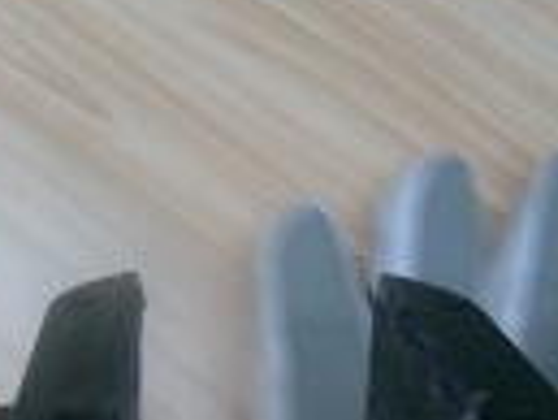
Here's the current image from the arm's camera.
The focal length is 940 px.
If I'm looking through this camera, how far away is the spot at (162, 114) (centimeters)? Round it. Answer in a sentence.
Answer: Seen from the camera, the spot at (162, 114) lies at a depth of 27 cm.
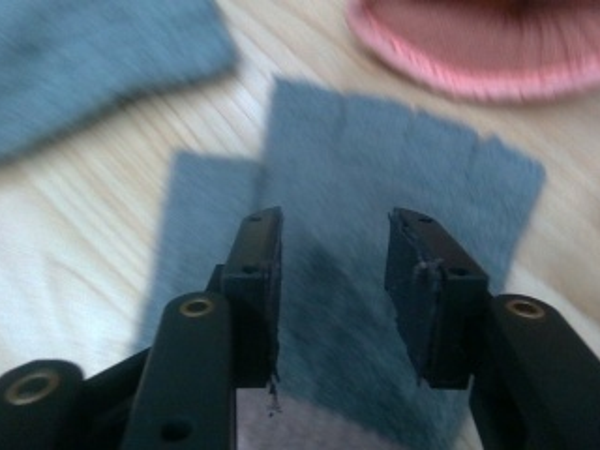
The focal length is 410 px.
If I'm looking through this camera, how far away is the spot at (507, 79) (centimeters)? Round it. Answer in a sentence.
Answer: Seen from the camera, the spot at (507, 79) lies at a depth of 14 cm.
